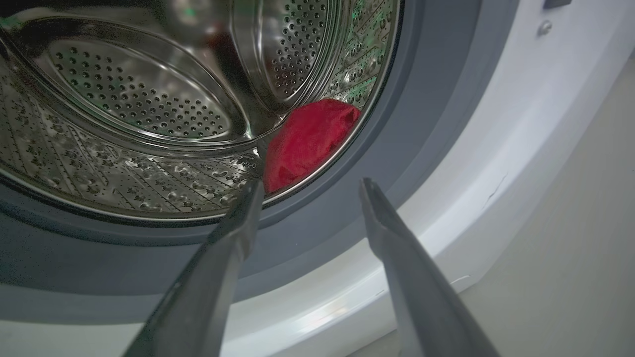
Question: Is the shiny perforated steel drum at column 123, row 99 nearer the camera than point column 474, row 124, or is it the reverse?
[A] point column 474, row 124
[B] the shiny perforated steel drum at column 123, row 99
Answer: [A] point column 474, row 124

Question: Between point column 103, row 267 and point column 350, row 25, what's closest to the camera?
[A] point column 350, row 25
[B] point column 103, row 267
Answer: [B] point column 103, row 267

Question: How far is the shiny perforated steel drum at column 123, row 99 located from point column 350, row 25?
[A] 24.2 cm
[B] 43.3 cm
[C] 13.5 cm
Answer: [B] 43.3 cm

Question: Could you figure out which of point column 75, row 104 and point column 547, row 53 is farther away?
[A] point column 75, row 104
[B] point column 547, row 53
Answer: [A] point column 75, row 104

Question: Between point column 474, row 124 and point column 506, row 274, how far is it?
[A] 21.4 cm
[B] 5.0 cm
[C] 10.3 cm
[D] 44.4 cm
Answer: [D] 44.4 cm

